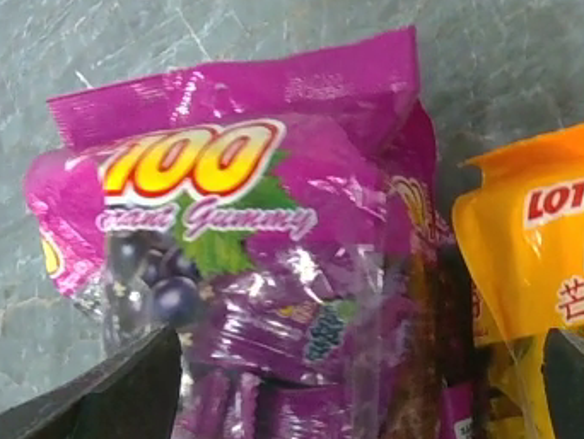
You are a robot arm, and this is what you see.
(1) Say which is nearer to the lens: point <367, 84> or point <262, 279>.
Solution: point <262, 279>
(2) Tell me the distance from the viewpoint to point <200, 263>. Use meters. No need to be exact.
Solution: approximately 0.17 meters
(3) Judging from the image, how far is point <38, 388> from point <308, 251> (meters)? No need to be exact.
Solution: approximately 0.35 meters
